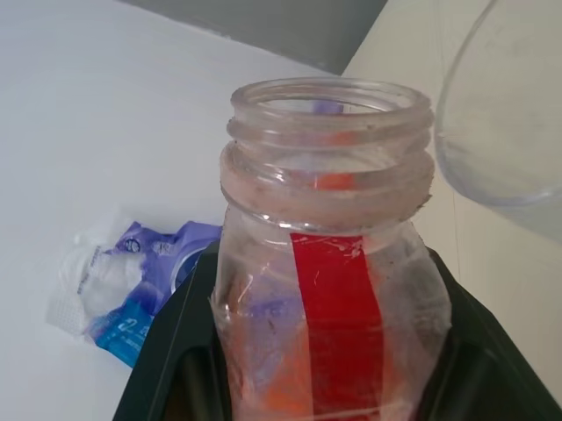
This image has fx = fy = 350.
Give me the difference in range between pixel [162, 292] and pixel [506, 117], the first being farther. [centimeters] Leave out the unit. -> 20.2
How far is pixel [92, 338] from where the picture was taken, in centimeters? Leave out the unit. -> 46.1
depth check: pixel [192, 298] vs pixel [116, 252], which is farther -> pixel [116, 252]
Given pixel [536, 119] and pixel [249, 49], return the one closer to the camera. -> pixel [536, 119]
What's the as-the-crow-flies distance from pixel [506, 117] to pixel [116, 252], in centimeters? Leave out the unit. -> 50.5
how far pixel [92, 338] from pixel [192, 298]
[centimeters] Leave out the unit. -> 48.4
distance from pixel [536, 119] to pixel [249, 49], in centimeters? Leave out the unit. -> 67.8
